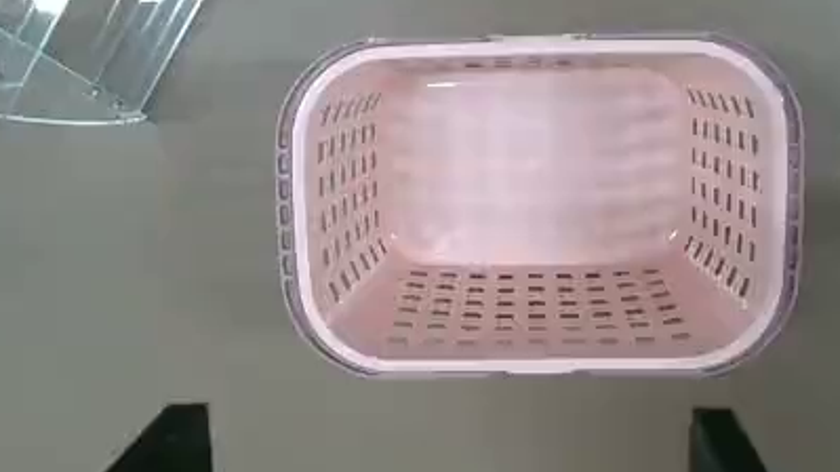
<question>How far does the pink basket extend at its longest (centimeters)? Number only.</question>
<answer>29.7</answer>
<question>Before the grasp: does the pink basket fit within a 8.5 cm grip aperture? Yes or no?</question>
<answer>no</answer>
<question>How far into the scene is the pink basket, counting from the camera (centimeters)? Number only.</question>
<answer>64.2</answer>
